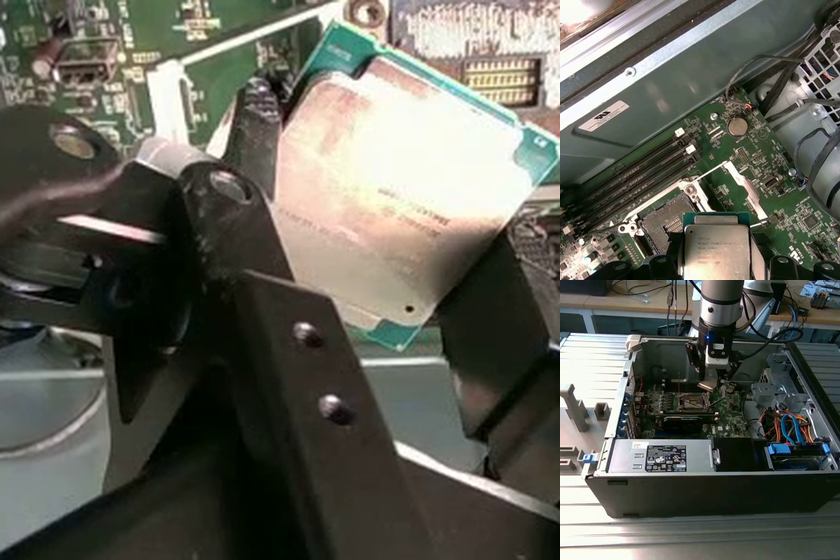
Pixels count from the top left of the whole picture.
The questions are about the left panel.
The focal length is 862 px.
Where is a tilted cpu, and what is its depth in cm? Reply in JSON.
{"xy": [402, 198], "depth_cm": 14.5}
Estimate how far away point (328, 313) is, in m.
0.094
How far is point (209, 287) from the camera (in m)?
0.099
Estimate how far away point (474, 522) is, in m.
0.083
